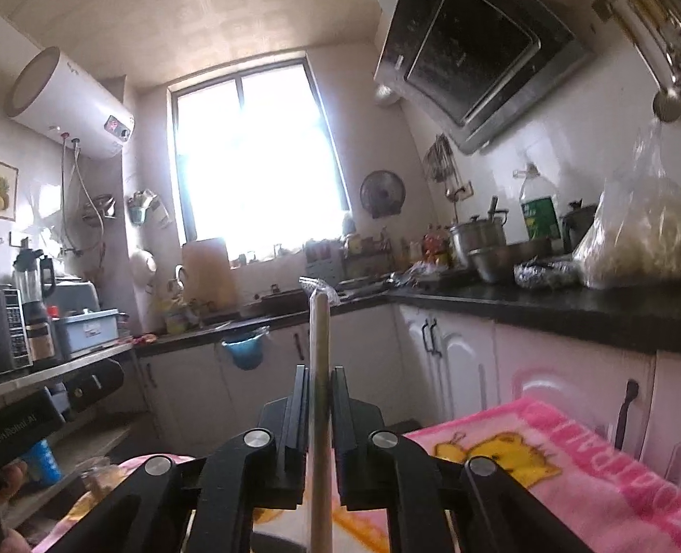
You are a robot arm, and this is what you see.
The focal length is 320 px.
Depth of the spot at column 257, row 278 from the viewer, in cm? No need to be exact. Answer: approximately 195 cm
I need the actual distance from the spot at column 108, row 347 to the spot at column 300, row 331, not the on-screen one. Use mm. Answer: approximately 924 mm
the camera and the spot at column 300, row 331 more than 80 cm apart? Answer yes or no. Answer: yes
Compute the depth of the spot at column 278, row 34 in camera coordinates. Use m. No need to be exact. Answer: approximately 1.84 m
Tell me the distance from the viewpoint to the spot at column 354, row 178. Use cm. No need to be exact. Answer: approximately 201 cm
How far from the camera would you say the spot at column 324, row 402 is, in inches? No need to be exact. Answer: approximately 4 in
